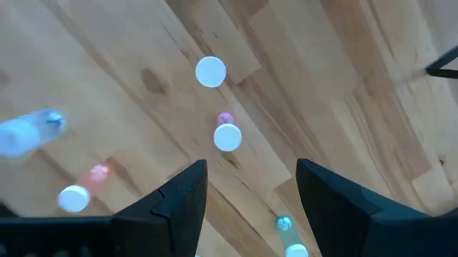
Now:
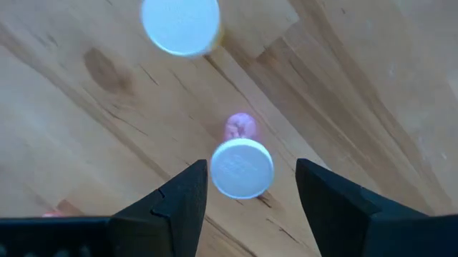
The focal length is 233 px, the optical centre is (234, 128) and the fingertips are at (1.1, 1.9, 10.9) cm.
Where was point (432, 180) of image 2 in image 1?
[325, 158]
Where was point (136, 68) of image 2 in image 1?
[170, 82]
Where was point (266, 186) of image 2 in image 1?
[235, 153]
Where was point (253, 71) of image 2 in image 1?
[235, 91]
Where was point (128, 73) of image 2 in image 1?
[165, 85]
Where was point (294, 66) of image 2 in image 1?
[256, 90]
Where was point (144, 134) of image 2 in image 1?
[170, 120]
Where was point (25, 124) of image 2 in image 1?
[97, 107]
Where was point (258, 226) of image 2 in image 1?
[229, 179]
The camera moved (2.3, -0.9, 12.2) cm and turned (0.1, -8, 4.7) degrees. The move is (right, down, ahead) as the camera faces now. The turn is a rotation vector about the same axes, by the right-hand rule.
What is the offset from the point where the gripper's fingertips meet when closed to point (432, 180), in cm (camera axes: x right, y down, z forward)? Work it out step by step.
Match in image 1: (325, 158)
Lens distortion: small
With the camera's turn undone = (325, 158) rotated by (-0.1, 8, -4.7) degrees = (367, 151)
Shift in x = 367 - 432 = -65 px
Pixels from centre = 367 - 234 = 133 px
Depth = (focal length × move right - pixels from centre × move ahead) / shift = (233 × 2.3 - 133 × 12.2) / (-65) = (535.9 - 1622.6) / (-65) = -1086.7 / (-65) = 16.7 cm
Right of the camera ≈ 14.4 cm
Down from the camera ≈ 3.7 cm
From the fingertips = (right, down, depth) - fingertips = (14.4, 3.7, 16.7) - (1.1, 1.9, 10.9) = (13.3, 1.8, 5.8) cm
Between the fingers? no
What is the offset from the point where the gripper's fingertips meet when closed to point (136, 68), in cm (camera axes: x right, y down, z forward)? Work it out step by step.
Match in image 1: (170, 82)
Lens distortion: small
With the camera's turn undone = (170, 82) rotated by (-0.1, 8, -4.7) degrees = (200, 88)
Shift in x = 200 - 136 = 64 px
Pixels from centre = 200 - 234 = -34 px
Depth = (focal length × move right - pixels from centre × move ahead) / shift = (233 × 2.3 - (-34) × 12.2) / 64 = (535.9 - (-414.8)) / 64 = 950.7 / 64 = 14.9 cm
Right of the camera = (x - centre x) × depth / focal length = (136 - 234) × 14.9 / 233 = -6.3 cm
Down from the camera = (y - centre y) × depth / focal length = (68 - 128) × 14.9 / 233 = -3.8 cm
From the fingertips = (right, down, depth) - fingertips = (-6.3, -3.8, 14.9) - (1.1, 1.9, 10.9) = (-7.4, -5.7, 4.0) cm
Between the fingers? no
